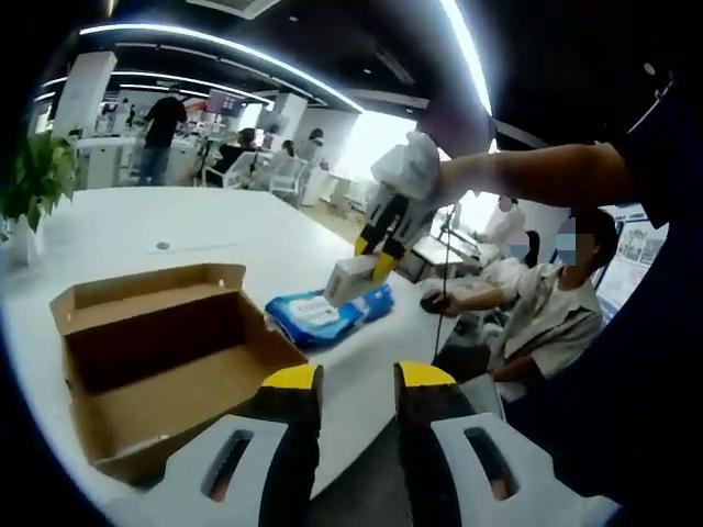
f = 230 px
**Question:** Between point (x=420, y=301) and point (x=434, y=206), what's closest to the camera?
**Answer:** point (x=434, y=206)

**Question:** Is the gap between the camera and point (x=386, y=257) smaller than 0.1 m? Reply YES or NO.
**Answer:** NO

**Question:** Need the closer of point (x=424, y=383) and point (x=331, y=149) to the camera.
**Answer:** point (x=424, y=383)

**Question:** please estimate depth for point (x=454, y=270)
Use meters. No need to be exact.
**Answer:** approx. 2.00 m

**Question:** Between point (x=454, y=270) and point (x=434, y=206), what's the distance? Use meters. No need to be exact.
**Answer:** approx. 1.88 m

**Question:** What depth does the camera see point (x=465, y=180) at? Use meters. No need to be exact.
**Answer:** approx. 0.27 m

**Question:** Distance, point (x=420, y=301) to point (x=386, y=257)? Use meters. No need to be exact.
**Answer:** approx. 0.46 m

